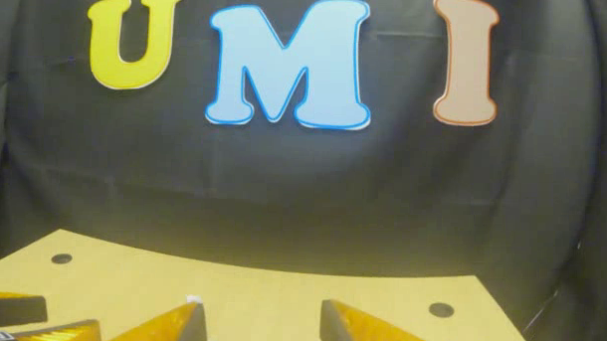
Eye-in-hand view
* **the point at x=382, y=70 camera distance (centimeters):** 63.1
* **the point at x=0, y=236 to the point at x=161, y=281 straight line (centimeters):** 80.2
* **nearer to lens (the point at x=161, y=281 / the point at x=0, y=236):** point at x=161, y=281
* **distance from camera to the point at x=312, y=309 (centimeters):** 57.8
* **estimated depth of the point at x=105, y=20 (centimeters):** 72.1
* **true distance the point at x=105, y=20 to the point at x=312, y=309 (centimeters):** 102.3
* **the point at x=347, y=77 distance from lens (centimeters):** 63.5
